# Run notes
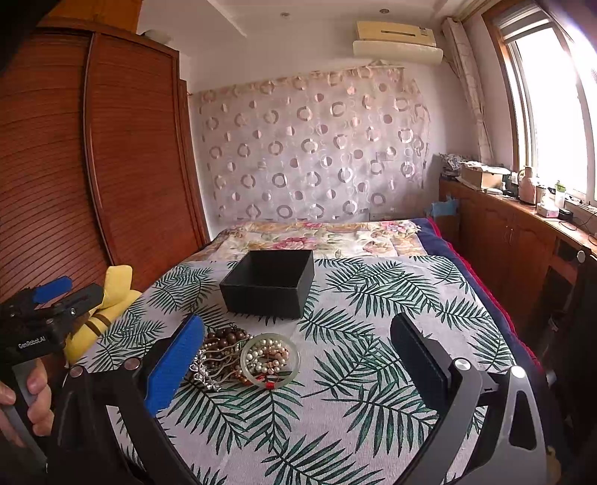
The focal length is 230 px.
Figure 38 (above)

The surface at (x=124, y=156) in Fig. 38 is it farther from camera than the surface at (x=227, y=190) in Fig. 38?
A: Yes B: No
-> B
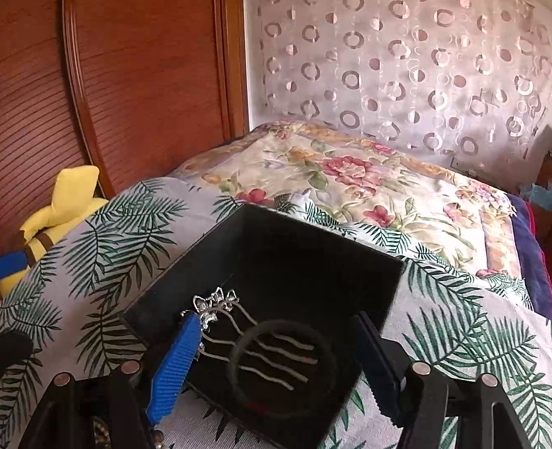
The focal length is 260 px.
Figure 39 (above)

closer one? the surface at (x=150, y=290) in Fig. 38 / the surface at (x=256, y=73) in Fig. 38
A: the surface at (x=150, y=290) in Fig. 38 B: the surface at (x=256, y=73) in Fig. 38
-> A
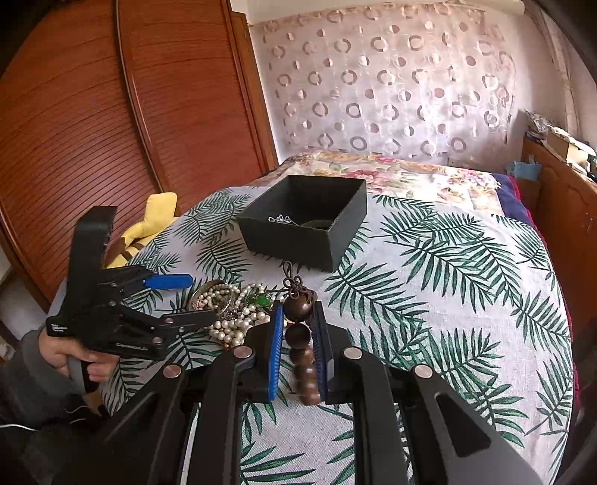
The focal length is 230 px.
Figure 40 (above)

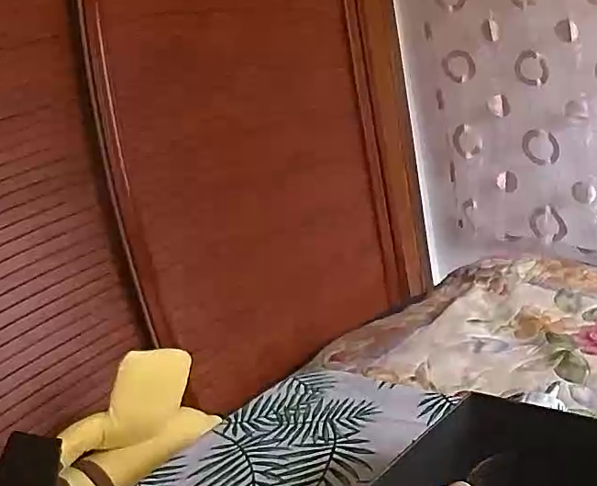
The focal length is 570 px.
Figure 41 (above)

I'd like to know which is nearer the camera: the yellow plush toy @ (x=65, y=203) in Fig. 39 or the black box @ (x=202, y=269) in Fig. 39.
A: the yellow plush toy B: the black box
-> B
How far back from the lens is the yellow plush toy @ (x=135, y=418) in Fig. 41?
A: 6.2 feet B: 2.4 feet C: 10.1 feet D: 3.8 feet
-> B
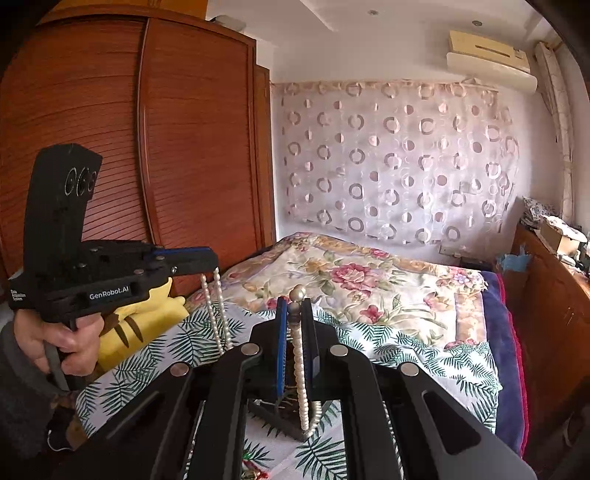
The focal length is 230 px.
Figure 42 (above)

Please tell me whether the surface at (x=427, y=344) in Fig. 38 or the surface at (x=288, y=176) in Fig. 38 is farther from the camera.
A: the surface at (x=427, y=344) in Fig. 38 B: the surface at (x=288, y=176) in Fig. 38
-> B
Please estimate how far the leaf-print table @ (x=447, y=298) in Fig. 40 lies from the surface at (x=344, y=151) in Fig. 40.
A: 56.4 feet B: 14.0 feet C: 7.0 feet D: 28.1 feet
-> C
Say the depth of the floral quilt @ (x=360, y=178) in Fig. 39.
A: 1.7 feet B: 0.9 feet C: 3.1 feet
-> C
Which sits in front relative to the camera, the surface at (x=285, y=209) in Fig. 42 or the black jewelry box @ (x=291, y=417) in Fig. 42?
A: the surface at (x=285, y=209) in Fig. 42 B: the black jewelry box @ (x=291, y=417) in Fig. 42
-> B
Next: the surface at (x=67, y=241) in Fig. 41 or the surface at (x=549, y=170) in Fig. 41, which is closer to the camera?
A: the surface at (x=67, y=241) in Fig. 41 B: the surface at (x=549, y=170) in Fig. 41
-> A
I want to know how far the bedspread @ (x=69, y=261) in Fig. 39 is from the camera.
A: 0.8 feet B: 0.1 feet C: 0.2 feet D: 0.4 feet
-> A
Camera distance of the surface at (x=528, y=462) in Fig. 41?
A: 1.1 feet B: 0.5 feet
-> A
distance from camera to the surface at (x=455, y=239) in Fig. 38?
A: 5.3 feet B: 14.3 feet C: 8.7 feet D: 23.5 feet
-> A
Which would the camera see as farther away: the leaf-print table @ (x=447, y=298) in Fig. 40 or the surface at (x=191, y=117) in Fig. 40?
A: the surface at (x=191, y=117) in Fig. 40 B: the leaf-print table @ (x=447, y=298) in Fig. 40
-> A
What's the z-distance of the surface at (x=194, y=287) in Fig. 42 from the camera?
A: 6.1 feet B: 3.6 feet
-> B
